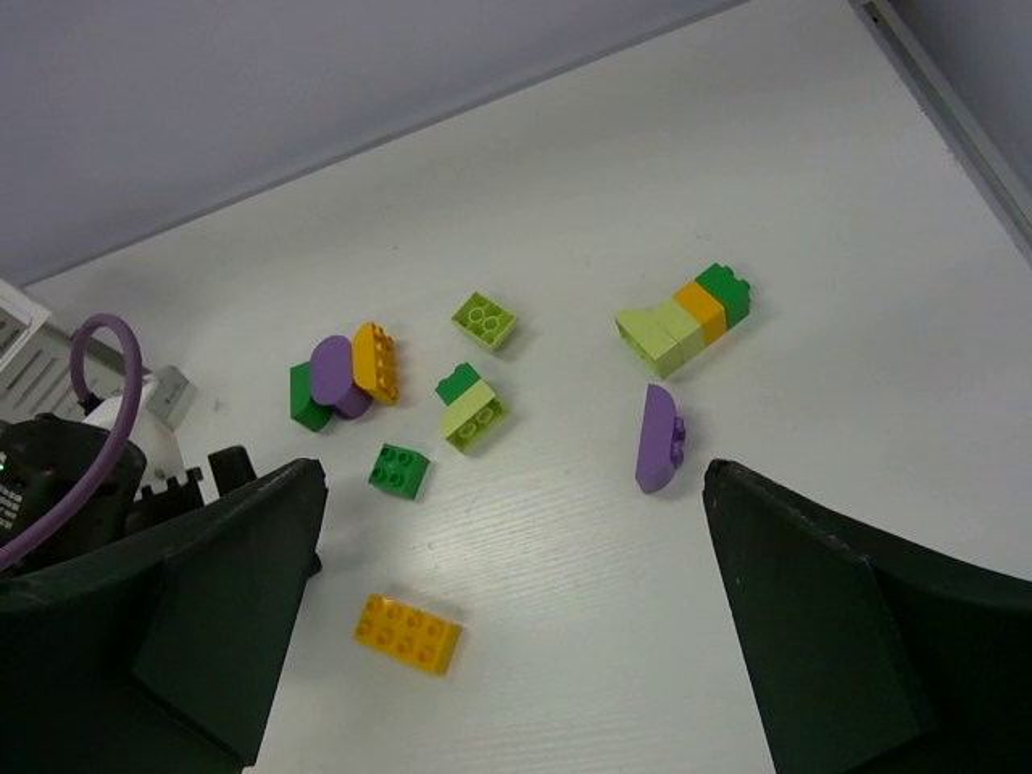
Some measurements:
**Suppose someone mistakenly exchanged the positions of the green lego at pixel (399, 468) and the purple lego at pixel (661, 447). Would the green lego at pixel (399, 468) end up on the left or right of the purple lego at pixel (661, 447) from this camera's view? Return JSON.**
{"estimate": "right"}

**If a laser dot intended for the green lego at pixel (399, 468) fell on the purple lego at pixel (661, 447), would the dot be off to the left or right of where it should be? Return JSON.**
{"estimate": "right"}

